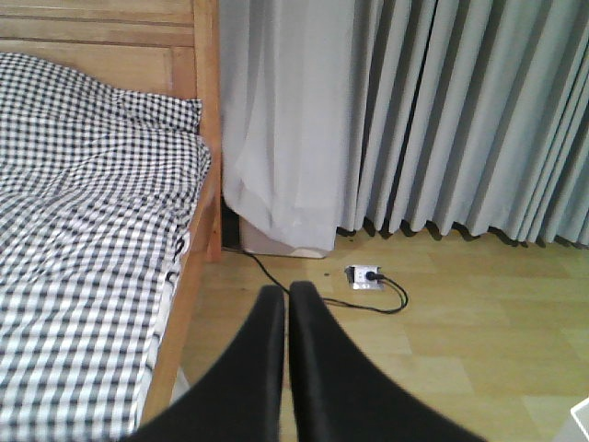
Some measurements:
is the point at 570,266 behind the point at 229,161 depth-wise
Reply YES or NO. YES
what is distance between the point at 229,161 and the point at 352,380 1.46 metres
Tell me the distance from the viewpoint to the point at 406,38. 1.51 metres
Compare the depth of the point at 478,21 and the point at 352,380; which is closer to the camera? the point at 352,380
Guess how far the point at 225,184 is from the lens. 1.52 metres
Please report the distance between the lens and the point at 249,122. 1.49 metres
